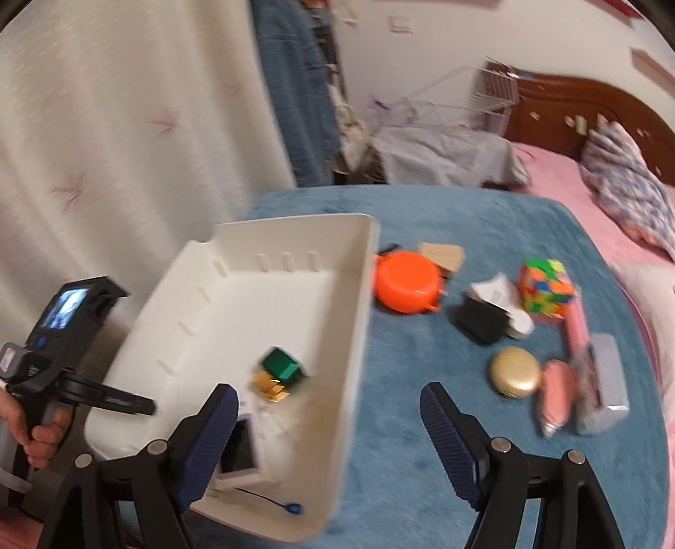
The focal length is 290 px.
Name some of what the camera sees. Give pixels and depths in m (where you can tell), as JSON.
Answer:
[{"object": "gold oval compact", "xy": [515, 371], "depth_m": 0.230}, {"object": "pink tube", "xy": [556, 400], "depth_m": 0.197}, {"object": "blue quilted blanket", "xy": [418, 447], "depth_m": 0.210}, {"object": "grey case", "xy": [603, 384]}, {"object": "cream curtain", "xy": [93, 120]}, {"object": "white plastic bin", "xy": [279, 307], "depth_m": 0.353}]

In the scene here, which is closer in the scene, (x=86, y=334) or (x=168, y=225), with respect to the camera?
(x=86, y=334)

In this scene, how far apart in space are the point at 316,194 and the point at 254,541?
56.7 centimetres

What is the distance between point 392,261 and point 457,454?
0.892 ft

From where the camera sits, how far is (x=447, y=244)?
40.4 centimetres

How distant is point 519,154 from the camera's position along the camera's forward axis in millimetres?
918

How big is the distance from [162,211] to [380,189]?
0.396 meters

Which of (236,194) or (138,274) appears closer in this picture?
(138,274)

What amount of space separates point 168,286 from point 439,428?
33.1 centimetres

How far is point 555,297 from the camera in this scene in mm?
250

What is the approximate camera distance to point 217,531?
0.163 meters

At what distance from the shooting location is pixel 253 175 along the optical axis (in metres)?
0.614

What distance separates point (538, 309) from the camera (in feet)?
0.877

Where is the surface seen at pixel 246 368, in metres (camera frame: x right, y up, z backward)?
(-0.101, -0.102, -0.294)

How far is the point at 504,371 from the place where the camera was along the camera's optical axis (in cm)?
23.4

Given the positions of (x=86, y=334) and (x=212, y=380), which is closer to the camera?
(x=86, y=334)

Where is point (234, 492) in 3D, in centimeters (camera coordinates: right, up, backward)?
(-9.4, -19.4, -19.1)

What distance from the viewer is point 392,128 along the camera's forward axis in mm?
983
